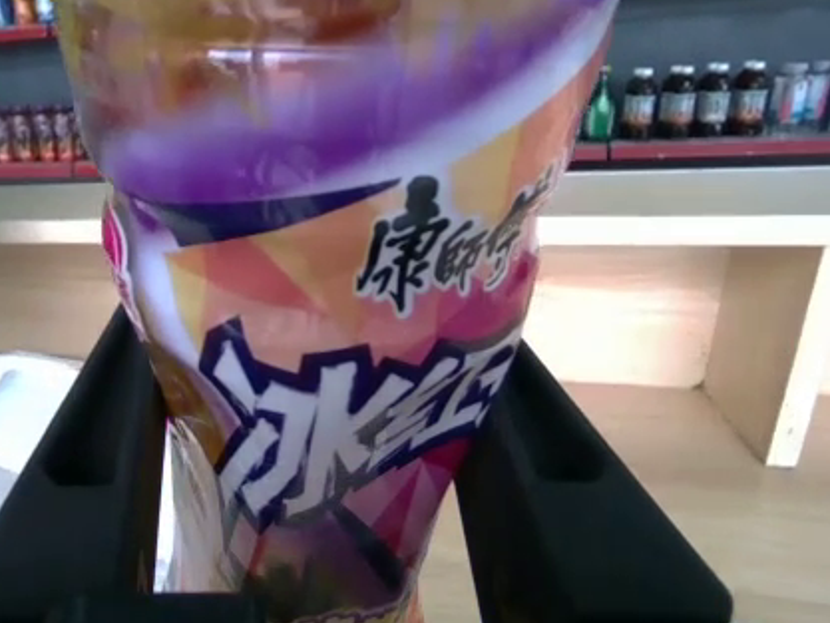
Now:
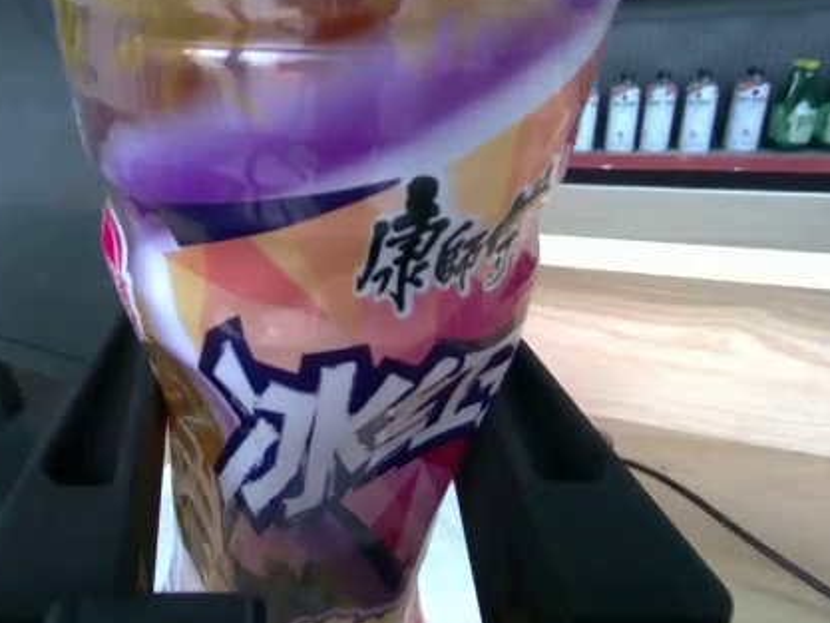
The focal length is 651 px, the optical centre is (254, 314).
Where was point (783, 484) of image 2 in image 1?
hidden
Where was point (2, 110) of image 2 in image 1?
out of view
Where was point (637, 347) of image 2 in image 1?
hidden
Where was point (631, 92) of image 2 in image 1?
hidden
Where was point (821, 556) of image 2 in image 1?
hidden
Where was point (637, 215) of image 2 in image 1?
hidden
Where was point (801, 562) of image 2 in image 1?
hidden
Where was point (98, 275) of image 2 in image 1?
out of view
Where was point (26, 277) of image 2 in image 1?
out of view
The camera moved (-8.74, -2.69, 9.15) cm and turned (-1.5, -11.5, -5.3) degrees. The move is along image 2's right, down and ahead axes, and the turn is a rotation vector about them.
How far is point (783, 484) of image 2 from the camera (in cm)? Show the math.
In image 1: hidden, so can't triangulate
Depth ≈ 38.3 cm
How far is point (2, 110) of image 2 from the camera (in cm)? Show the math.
In image 1: out of view, so can't triangulate
Depth ≈ 33.4 cm
